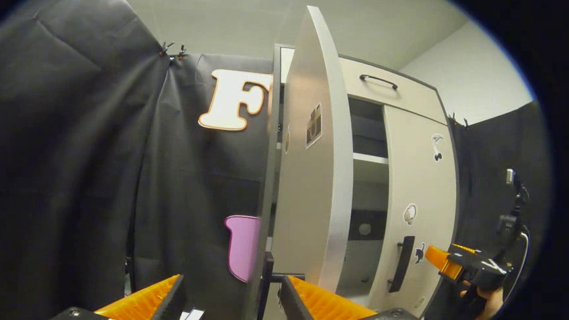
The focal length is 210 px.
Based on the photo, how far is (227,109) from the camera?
0.688 meters

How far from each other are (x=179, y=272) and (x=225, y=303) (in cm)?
21.3

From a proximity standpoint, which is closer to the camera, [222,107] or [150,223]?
[150,223]

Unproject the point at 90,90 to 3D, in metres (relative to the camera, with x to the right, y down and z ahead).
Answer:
(-0.411, -0.203, 0.293)

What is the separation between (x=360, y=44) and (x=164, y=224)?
1673 mm

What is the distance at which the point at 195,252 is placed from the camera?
568mm

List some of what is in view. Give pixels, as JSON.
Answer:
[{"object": "black handle", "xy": [264, 306]}]

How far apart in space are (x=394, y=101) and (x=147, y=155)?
718mm

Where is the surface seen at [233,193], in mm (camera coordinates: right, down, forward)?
(-158, 117, 630)

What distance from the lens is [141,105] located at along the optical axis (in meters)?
0.513

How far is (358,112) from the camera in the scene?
21.64 inches

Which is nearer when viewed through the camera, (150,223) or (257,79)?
(150,223)

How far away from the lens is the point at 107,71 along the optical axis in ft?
1.112

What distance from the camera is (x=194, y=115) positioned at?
2.209ft

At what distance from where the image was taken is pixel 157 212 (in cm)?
52.2

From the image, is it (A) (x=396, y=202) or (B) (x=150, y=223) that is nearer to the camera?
(A) (x=396, y=202)

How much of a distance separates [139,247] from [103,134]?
0.393 m

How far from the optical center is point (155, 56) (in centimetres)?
60.0
